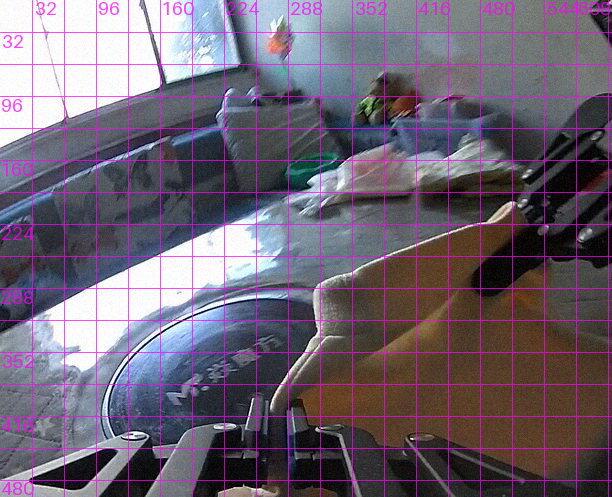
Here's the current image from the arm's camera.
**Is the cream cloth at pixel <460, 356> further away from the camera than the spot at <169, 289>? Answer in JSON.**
{"estimate": false}

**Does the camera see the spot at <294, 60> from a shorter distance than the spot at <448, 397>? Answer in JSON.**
{"estimate": false}

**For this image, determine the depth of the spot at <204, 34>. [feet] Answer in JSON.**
{"estimate_ft": 9.0}

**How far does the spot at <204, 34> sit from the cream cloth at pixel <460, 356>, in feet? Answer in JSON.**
{"estimate_ft": 10.4}

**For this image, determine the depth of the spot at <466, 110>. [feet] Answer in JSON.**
{"estimate_ft": 5.6}

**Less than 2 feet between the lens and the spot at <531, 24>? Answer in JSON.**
{"estimate": false}

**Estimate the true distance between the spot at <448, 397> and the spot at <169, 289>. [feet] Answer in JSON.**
{"estimate_ft": 1.4}

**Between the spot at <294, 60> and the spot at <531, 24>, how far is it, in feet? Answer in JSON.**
{"estimate_ft": 5.2}

